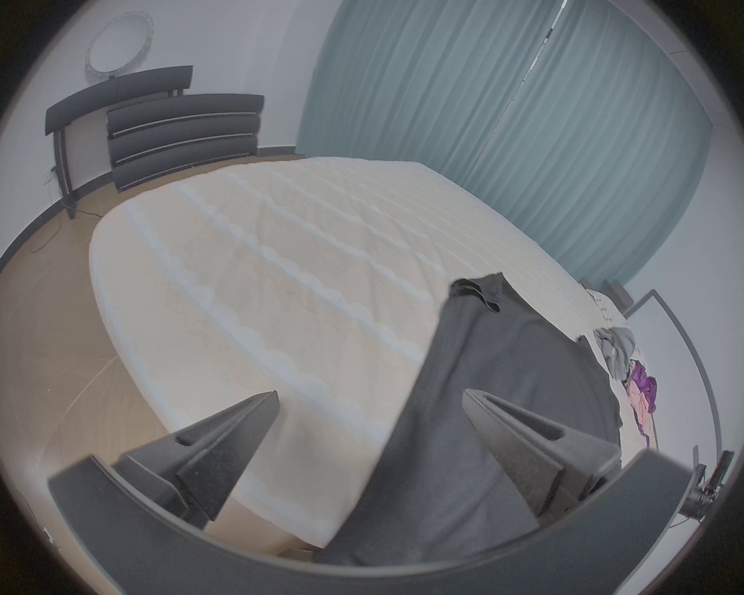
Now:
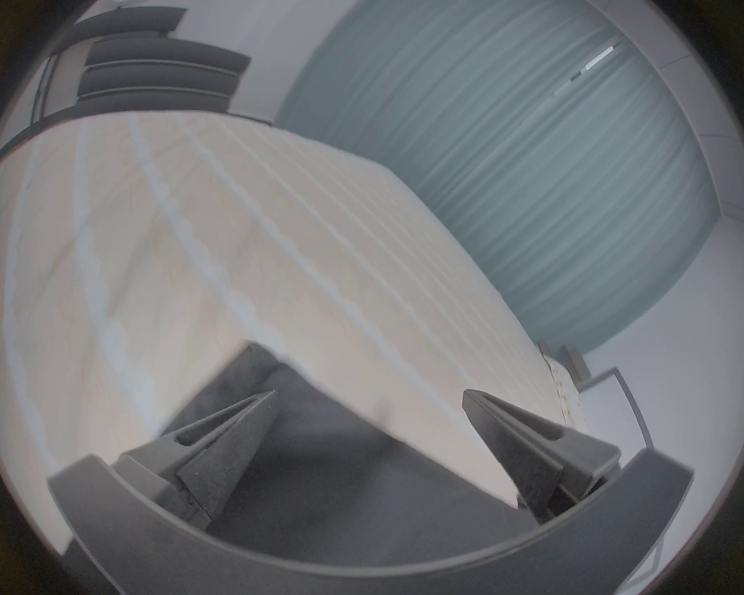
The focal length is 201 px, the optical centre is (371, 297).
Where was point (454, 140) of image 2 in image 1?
[463, 122]
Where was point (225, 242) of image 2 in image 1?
[419, 227]
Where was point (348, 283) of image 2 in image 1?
[460, 239]
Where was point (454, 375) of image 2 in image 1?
[516, 277]
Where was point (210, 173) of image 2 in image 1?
[380, 197]
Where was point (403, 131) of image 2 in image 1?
[417, 125]
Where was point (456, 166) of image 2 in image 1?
[471, 144]
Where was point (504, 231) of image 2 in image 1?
[526, 189]
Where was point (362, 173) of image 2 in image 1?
[415, 176]
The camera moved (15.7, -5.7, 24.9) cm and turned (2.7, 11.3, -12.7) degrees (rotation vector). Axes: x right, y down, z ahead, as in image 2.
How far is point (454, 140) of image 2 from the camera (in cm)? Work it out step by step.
Match in image 1: (463, 122)
Lens distortion: too large to triangulate
Estimated depth ~ 98.9 cm
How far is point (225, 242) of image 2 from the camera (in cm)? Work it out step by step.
Match in image 1: (419, 227)
Lens distortion: too large to triangulate
Estimated depth ~ 13.4 cm
